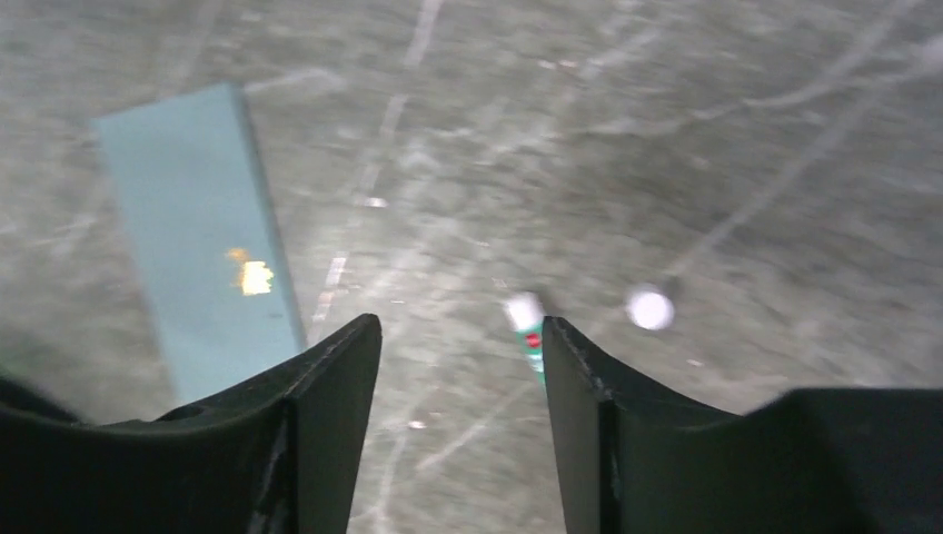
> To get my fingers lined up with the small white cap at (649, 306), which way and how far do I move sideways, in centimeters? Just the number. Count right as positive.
+9.2
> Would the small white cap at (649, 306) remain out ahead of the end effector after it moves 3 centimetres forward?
yep
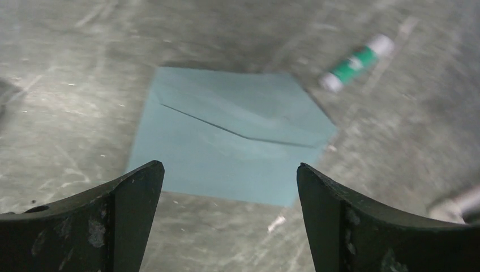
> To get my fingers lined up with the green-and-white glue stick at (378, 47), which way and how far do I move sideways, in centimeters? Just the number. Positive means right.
+15.4
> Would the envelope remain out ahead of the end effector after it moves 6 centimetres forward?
yep
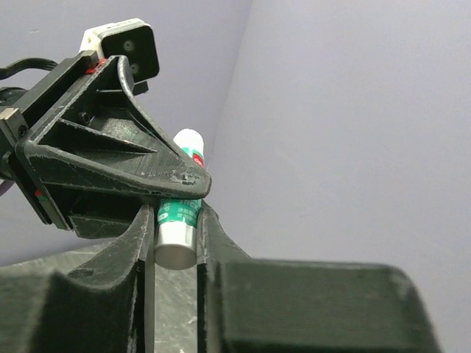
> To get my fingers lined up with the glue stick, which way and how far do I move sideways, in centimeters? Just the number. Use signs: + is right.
-0.1
